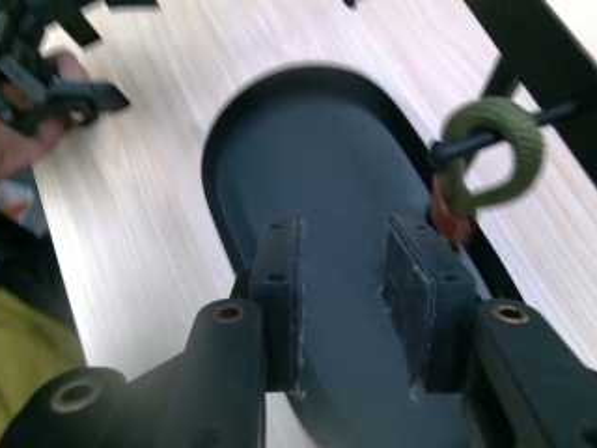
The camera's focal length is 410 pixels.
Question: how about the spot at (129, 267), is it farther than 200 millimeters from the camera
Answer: yes

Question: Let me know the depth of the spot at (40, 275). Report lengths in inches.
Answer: 16.3 inches

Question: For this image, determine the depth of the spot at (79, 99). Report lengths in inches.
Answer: 9.4 inches

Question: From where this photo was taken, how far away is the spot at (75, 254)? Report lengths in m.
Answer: 0.321 meters

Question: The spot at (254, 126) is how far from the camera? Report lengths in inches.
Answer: 13.0 inches

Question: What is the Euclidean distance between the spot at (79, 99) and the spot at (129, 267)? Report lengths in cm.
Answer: 12.8 centimeters

